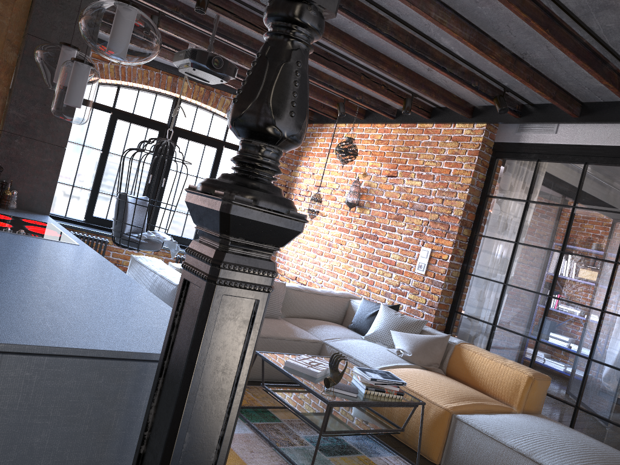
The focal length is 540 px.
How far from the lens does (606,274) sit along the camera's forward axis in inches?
160

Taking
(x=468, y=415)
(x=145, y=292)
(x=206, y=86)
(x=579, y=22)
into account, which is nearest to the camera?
(x=145, y=292)

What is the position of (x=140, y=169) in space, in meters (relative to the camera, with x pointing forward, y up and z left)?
(42.65, 5.26, 13.44)

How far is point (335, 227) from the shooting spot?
20.9 feet

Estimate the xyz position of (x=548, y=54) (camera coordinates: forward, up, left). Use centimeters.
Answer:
(350, 119, -156)

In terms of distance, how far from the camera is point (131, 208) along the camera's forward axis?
17.6ft

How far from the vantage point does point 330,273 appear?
6.27 metres

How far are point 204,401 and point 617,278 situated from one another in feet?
12.6

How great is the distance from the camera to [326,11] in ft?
3.63

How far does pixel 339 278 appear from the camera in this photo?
20.2 feet

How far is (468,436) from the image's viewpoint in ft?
10.6

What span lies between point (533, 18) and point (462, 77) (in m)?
1.26

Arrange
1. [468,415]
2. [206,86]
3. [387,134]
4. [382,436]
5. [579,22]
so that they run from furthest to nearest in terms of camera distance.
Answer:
[206,86], [387,134], [382,436], [468,415], [579,22]

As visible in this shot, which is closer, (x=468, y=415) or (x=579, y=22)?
(x=579, y=22)

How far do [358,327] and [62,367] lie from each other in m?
3.88

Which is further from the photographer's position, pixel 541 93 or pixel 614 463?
pixel 541 93

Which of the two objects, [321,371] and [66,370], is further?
[321,371]

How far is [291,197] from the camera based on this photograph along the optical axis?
23.7 feet

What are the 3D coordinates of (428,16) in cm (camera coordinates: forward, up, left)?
(313, 128, -69)

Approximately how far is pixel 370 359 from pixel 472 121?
97.0 inches

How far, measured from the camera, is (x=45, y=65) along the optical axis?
3239 millimetres

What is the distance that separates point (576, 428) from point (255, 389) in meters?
2.41

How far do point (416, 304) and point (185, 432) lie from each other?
4.33m
